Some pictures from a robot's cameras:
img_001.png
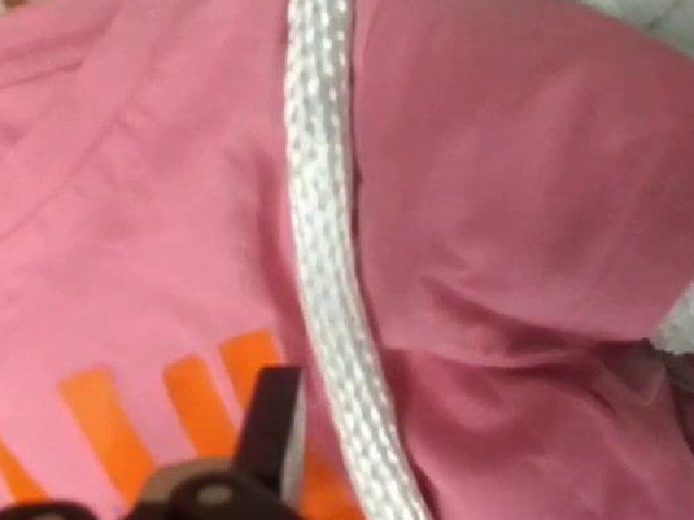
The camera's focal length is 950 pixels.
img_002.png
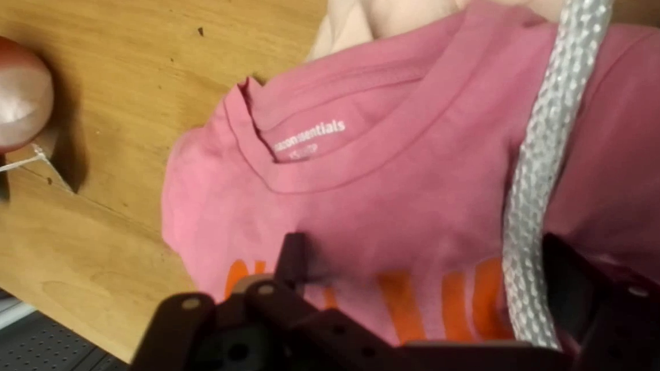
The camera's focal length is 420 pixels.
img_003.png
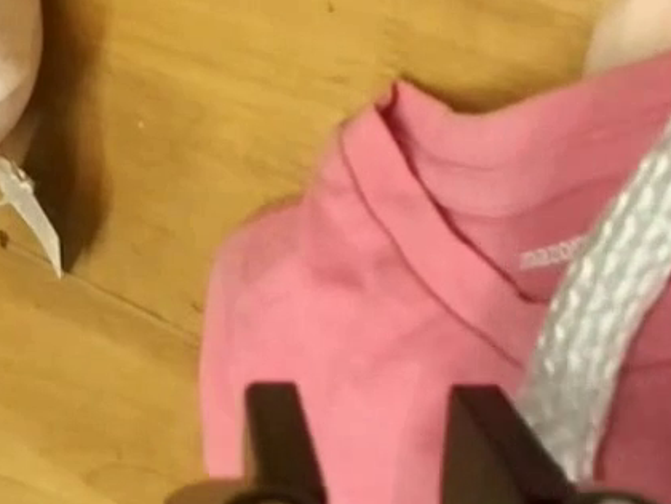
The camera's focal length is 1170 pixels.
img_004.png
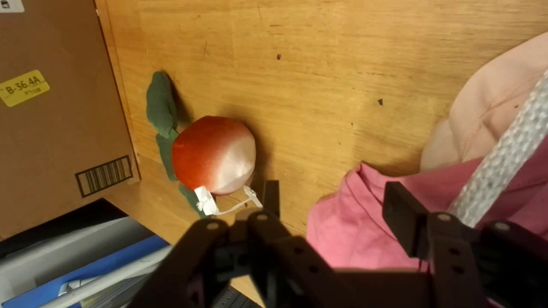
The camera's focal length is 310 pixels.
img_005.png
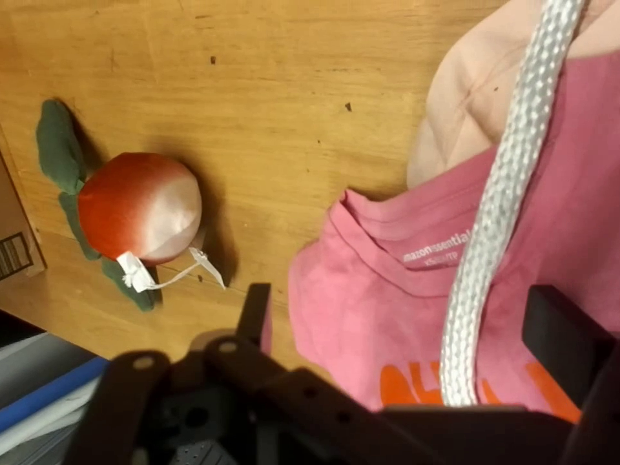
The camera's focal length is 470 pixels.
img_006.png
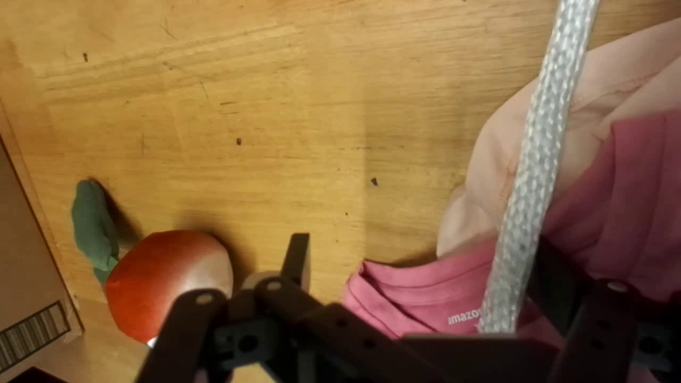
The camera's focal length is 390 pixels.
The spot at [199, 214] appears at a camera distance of 0.28 m.
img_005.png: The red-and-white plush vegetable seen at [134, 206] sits 0.28 m from the camera.
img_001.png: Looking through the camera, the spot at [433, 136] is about 0.19 m away.
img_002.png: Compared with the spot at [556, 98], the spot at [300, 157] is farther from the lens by 0.04 m.
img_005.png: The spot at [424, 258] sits 0.21 m from the camera.
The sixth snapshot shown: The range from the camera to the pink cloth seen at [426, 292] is 0.20 m.
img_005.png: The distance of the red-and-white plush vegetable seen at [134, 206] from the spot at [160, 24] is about 0.11 m.
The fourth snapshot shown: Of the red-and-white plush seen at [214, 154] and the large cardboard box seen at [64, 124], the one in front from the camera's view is the red-and-white plush.
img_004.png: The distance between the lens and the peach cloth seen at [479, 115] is 0.16 m.
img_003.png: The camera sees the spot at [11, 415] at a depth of 0.40 m.
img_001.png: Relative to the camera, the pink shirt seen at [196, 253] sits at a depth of 0.21 m.
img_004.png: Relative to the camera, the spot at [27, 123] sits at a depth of 0.37 m.
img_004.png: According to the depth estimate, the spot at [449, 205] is 0.17 m from the camera.
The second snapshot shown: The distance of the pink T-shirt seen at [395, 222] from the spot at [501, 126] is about 0.05 m.
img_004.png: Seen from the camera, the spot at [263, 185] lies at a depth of 0.33 m.
